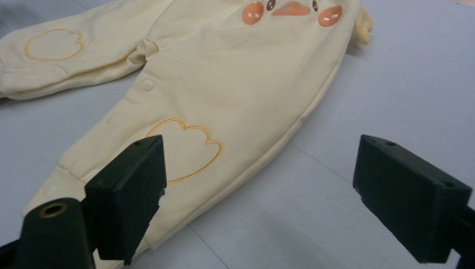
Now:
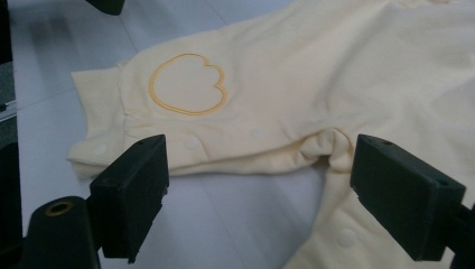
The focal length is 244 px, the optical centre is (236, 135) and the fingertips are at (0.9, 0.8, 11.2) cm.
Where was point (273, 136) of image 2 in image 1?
[113, 56]
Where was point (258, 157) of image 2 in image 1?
[104, 69]
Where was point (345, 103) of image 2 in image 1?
[158, 30]
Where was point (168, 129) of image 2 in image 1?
[38, 66]
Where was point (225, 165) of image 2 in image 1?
[82, 78]
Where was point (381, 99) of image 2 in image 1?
[184, 25]
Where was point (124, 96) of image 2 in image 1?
[2, 55]
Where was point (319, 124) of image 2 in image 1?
[137, 41]
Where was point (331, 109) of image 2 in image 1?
[148, 34]
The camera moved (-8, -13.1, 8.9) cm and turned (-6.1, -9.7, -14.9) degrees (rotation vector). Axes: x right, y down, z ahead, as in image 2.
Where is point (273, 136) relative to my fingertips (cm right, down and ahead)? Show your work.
In image 1: (113, 56)
Lens distortion: small
Without the rotation = (113, 56) rotated by (6.1, 9.7, 14.9) degrees = (183, 8)
Parallax in y = 8 − 136 = -128 px
Pixels from centre = 8 − 135 = -127 px
Depth = (focal length × move down − pixels from centre × move ahead) / parallax = (244 × (-13.1) − (-127) × 8.9) / (-128) = (-3196.4 − (-1130.3)) / (-128) = -2066.1 / (-128) = 16.1 cm
Right of the camera = (x − centre x) × depth / focal length = (273 − 236) × 16.1 / 244 = 2.4 cm
Down from the camera = (y − centre y) × depth / focal length = (136 − 135) × 16.1 / 244 = 0.1 cm
From the fingertips = (right, down, depth) − fingertips = (2.4, 0.1, 16.1) − (0.9, 0.8, 11.2) = (1.5, -0.7, 4.9) cm
Between the fingers? no
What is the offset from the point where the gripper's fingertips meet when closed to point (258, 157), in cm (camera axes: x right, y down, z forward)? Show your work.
In image 1: (104, 69)
Lens distortion: small
Without the rotation = (104, 69) rotated by (6.1, 9.7, 14.9) degrees = (172, 20)
Parallax in y = 20 − 157 = -137 px
Pixels from centre = 20 − 135 = -115 px
Depth = (focal length × move down − pixels from centre × move ahead) / parallax = (244 × (-13.1) − (-115) × 8.9) / (-137) = (-3196.4 − (-1023.5)) / (-137) = -2172.9 / (-137) = 15.9 cm
Right of the camera = (x − centre x) × depth / focal length = (258 − 236) × 15.9 / 244 = 1.4 cm
Down from the camera = (y − centre y) × depth / focal length = (157 − 135) × 15.9 / 244 = 1.4 cm
From the fingertips = (right, down, depth) − fingertips = (1.4, 1.4, 15.9) − (0.9, 0.8, 11.2) = (0.5, 0.6, 4.7) cm
Between the fingers? no
